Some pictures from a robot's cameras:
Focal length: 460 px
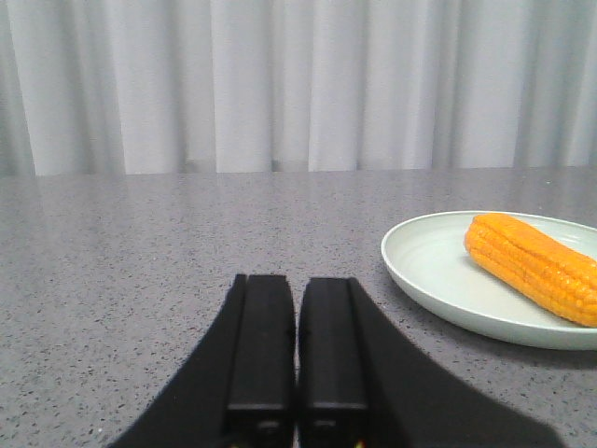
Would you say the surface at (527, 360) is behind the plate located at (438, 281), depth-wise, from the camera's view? No
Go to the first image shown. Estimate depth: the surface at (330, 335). 9.2 centimetres
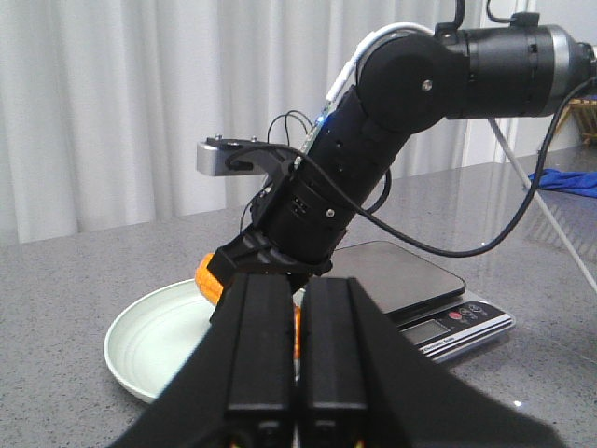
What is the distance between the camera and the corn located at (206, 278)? 36.4 centimetres
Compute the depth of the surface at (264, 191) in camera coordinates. 33.2 centimetres
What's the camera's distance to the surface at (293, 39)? 81.2 centimetres
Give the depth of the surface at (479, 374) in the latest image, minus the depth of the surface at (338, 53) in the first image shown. -26.6 centimetres
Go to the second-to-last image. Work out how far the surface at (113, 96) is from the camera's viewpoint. 69.5 centimetres
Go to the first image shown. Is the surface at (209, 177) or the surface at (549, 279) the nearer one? The surface at (549, 279)
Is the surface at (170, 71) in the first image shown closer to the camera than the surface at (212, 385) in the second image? No
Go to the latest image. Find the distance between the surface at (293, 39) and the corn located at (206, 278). 57.1 centimetres
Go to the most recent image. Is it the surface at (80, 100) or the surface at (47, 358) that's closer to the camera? The surface at (47, 358)
